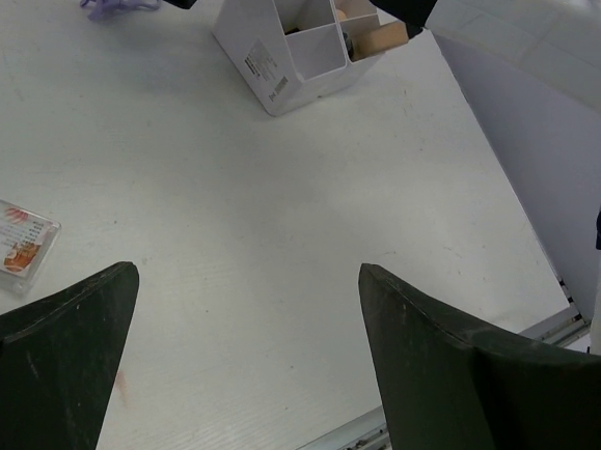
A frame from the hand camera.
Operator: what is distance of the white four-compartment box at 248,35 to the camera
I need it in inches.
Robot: 18.7 inches
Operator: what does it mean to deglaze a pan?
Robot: loosening browned bits with liquid
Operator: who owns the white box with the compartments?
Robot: Can't tell who owns it from a photo.
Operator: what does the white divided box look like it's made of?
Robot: It looks like white plastic or coated cardboard, but I can't be sure which.
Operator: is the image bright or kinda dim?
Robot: kinda dim
